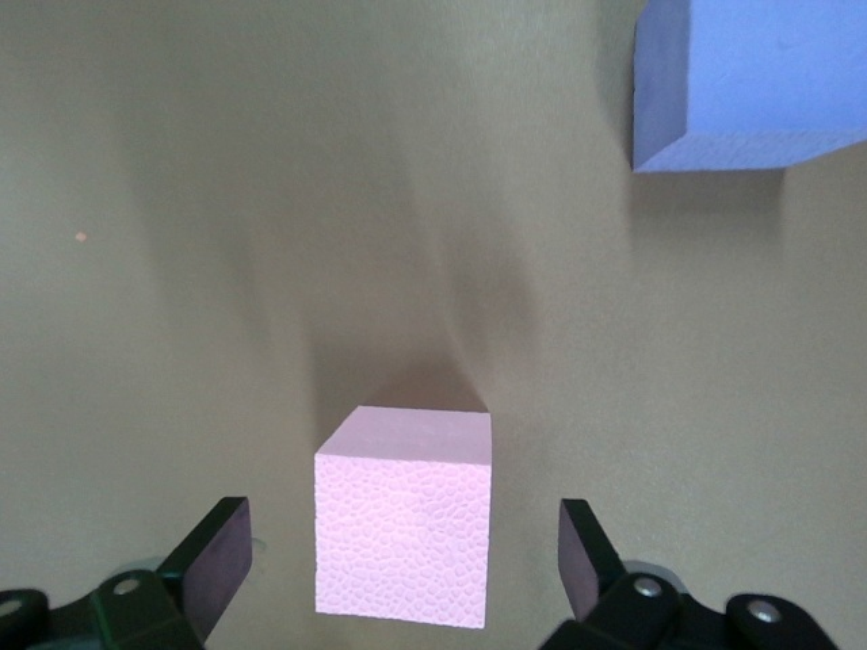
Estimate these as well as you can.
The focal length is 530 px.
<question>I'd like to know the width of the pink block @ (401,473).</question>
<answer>5.6 centimeters</answer>
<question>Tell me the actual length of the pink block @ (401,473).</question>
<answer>8.1 centimeters</answer>
